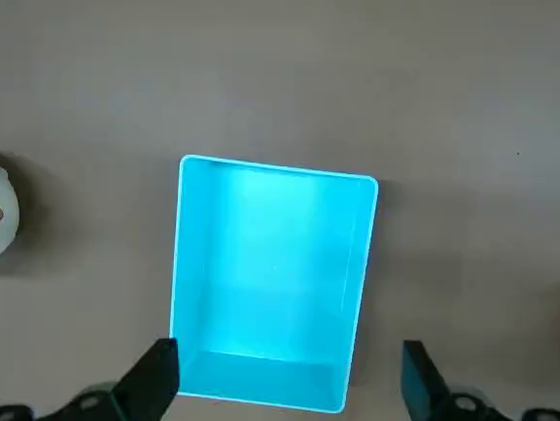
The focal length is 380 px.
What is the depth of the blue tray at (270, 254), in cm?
52.4
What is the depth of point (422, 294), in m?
0.582
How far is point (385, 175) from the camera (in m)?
0.552
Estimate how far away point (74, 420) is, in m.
0.090
